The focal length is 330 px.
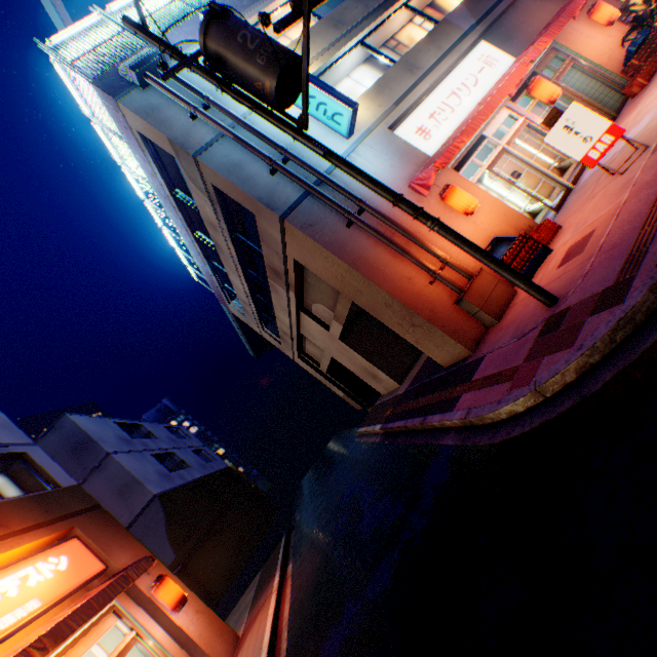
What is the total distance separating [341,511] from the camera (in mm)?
9625

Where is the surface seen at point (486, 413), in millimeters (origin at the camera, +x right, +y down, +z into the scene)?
(2393, 1286, 4988)

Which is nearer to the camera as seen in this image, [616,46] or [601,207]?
[601,207]

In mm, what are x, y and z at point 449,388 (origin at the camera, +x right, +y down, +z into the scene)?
(2725, 1357, 7422)

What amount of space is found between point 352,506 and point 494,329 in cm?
593

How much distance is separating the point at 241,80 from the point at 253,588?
16.2 m

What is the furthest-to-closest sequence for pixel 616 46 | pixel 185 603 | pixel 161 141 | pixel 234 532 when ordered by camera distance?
1. pixel 234 532
2. pixel 616 46
3. pixel 161 141
4. pixel 185 603

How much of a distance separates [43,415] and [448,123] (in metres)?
84.1

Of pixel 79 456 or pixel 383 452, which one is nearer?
pixel 383 452

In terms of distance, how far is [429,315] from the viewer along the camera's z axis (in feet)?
25.8

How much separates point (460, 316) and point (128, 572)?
9.82 meters

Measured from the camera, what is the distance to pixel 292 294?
12523 millimetres

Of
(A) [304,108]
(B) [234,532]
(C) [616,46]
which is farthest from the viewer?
(B) [234,532]

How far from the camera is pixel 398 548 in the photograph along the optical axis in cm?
509

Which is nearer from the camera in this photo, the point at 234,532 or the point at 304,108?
the point at 304,108

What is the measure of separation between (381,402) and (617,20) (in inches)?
684

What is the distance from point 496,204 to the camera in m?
9.10

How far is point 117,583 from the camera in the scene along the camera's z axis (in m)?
7.11

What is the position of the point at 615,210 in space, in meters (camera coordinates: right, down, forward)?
(5.01, -2.05, 5.73)

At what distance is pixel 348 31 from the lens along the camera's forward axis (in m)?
10.9

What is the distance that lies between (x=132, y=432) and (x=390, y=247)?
22700 mm

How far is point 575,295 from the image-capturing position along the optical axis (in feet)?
16.2

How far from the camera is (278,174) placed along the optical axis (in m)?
8.84
